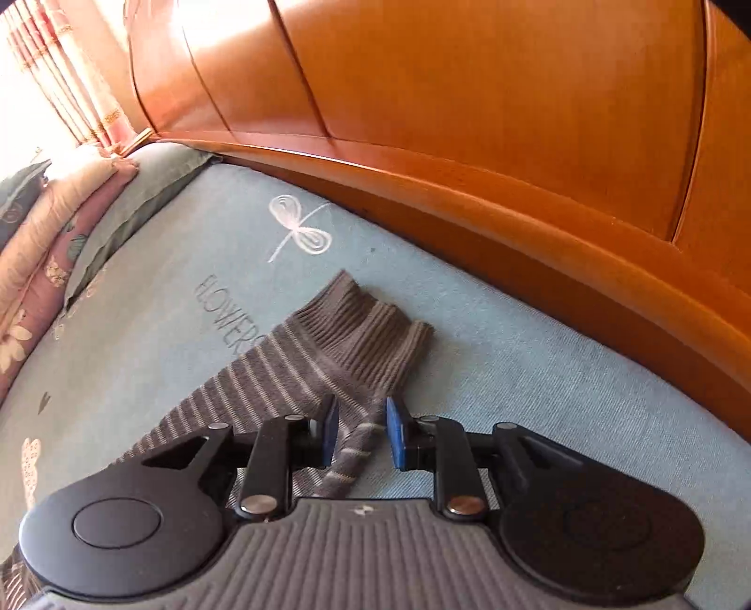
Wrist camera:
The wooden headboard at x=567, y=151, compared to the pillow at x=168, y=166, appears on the right side in the image.
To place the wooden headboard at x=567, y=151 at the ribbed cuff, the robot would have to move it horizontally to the left in the image.
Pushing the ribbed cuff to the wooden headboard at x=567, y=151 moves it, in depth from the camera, closer
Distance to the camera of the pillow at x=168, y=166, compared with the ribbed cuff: farther.
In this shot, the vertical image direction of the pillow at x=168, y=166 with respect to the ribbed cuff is up.
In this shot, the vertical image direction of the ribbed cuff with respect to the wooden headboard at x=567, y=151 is down.
